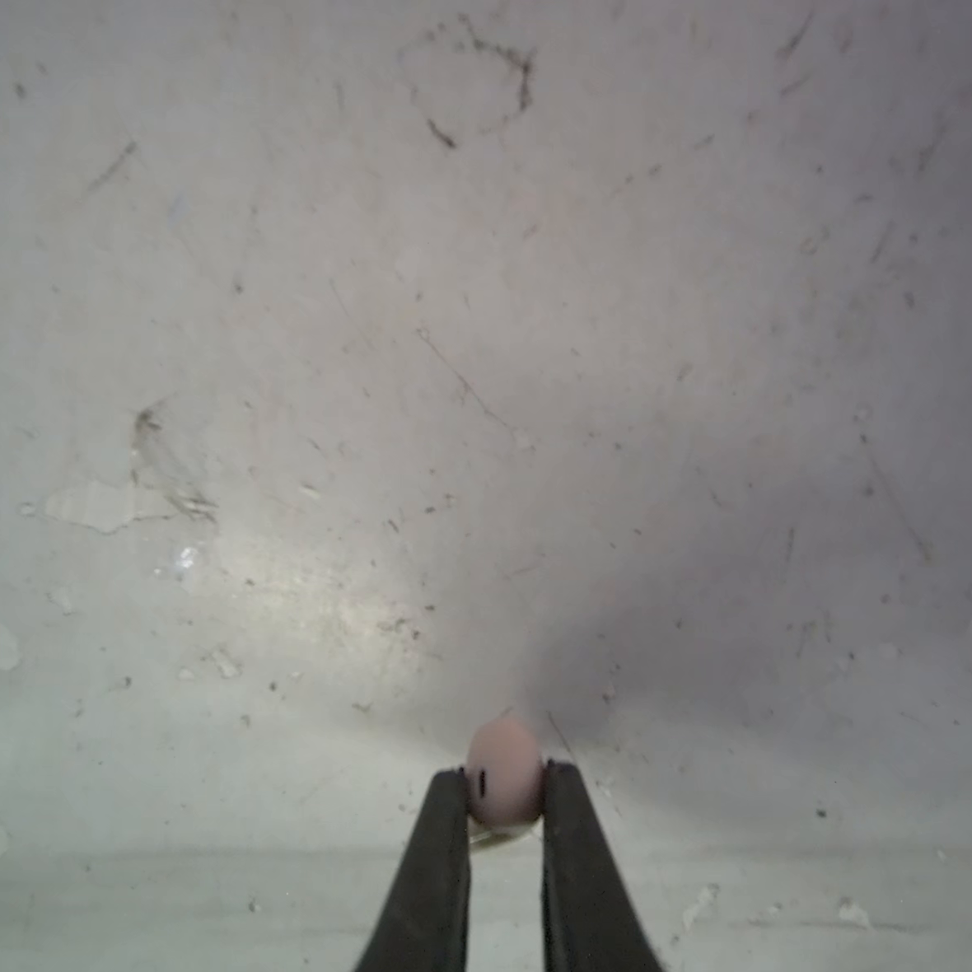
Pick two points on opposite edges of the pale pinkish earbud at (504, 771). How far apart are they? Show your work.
Real span ~ 1.3 cm
Edges: (466, 775), (543, 768)
Span in the image = sqrt((543 - 466)**2 + (775 - 768)**2) = 77 px
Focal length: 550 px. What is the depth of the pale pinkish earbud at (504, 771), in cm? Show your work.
Distance = focal length * real span / span in the image = 550 * 1.3 / 77 = 9.3 cm
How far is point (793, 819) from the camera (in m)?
0.119
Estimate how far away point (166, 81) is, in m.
0.108
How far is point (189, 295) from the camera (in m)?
0.113
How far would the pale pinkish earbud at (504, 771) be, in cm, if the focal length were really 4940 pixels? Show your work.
Distance = focal length * real span / span in the image = 4940 * 1.3 / 77 = 83.4 cm
